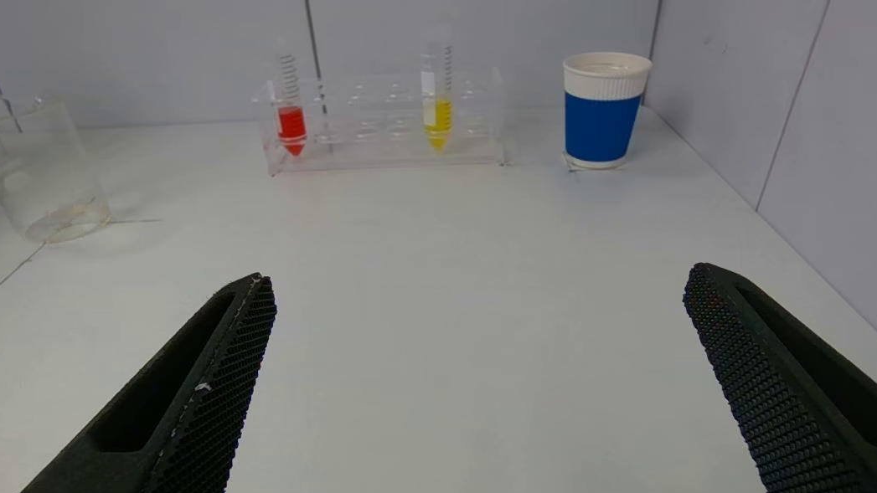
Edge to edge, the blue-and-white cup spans 6.4 centimetres.
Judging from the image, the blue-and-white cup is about 11.0 centimetres long.
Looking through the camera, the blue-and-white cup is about 46.3 centimetres away.
